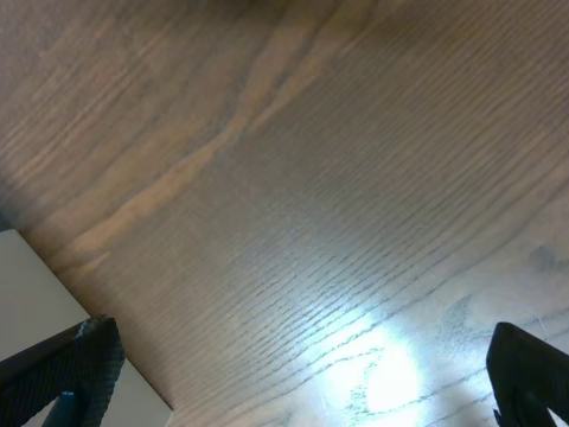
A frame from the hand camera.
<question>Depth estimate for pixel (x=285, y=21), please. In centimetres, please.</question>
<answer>~24.4 centimetres</answer>
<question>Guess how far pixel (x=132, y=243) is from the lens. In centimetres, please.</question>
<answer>~28.6 centimetres</answer>
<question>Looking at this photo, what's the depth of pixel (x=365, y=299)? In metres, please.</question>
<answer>~0.272 metres</answer>
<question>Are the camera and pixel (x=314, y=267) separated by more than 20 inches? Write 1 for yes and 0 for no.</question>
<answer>0</answer>
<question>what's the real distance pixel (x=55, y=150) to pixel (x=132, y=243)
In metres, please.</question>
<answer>~0.086 metres</answer>
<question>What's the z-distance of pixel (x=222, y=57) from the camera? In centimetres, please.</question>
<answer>~25.3 centimetres</answer>
